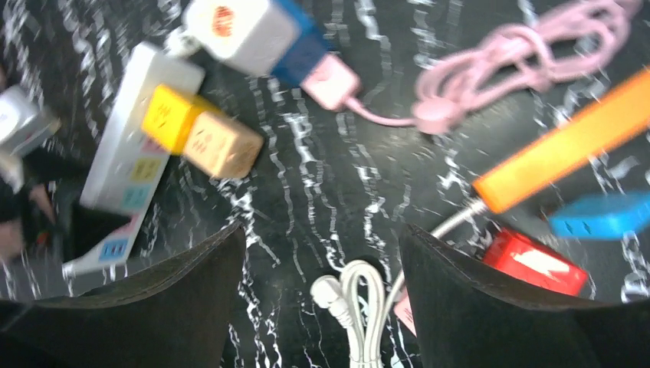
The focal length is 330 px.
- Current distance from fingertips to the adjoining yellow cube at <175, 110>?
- 28.8 cm
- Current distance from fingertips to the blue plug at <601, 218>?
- 21.6 cm
